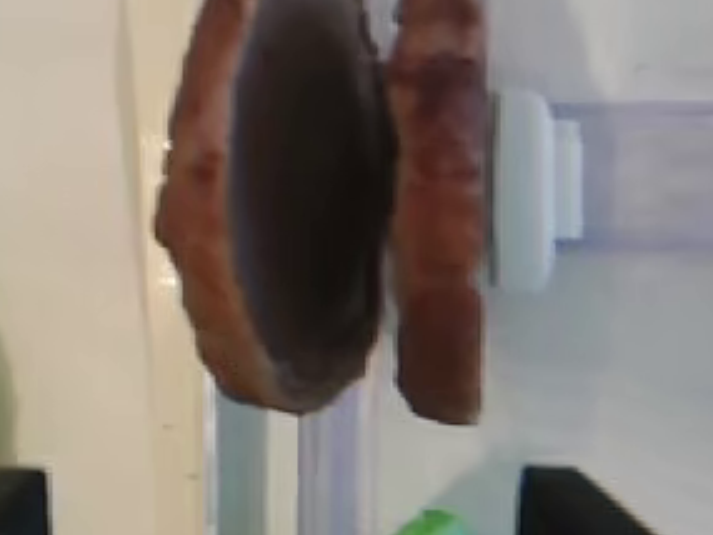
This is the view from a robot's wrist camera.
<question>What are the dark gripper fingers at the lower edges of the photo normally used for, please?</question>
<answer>Grasping and holding objects</answer>
<question>0.53 metres: is pixel 83,453 farther than that from the camera? (Y/N)</question>
<answer>N</answer>
<question>How long would a straight line from the spot located at 316,211 to pixel 83,453 be (metres)? Tell me briefly.</question>
<answer>I'd say 0.109 metres.</answer>
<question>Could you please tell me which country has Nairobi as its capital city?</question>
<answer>Kenya</answer>
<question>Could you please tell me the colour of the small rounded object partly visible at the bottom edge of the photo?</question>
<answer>Bright green</answer>
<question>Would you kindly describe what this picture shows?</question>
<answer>A blurry close-up shows two reddish-brown, rough-edged pieces, one with a dark grey oval face, in front of pale surfaces and white and translucent plastic-looking parts, with dark gripper tips at the lower edges.</answer>
<question>Depth of the spot located at 316,211 from the viewer (metres)? Tell me briefly.</question>
<answer>I'd say 0.233 metres.</answer>
